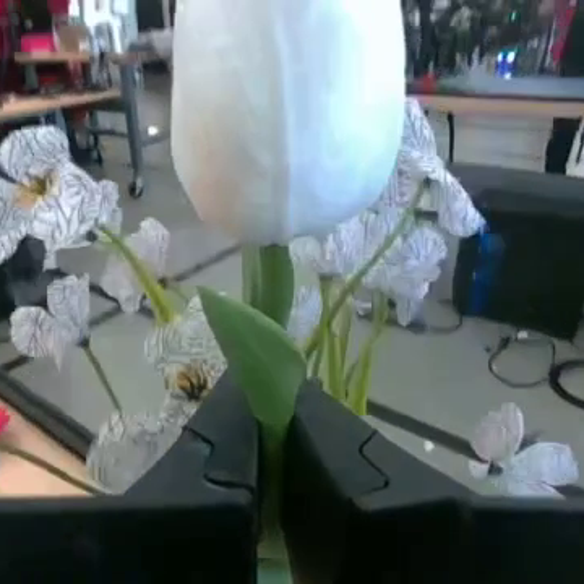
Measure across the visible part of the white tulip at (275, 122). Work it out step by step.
Real size ≈ 4.0 cm
Endpoints: (171, 122), (403, 122)
Size in pixels = 403 - 171 = 232 px
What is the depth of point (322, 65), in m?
0.080
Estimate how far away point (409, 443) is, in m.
1.648
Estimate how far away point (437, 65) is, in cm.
257.4
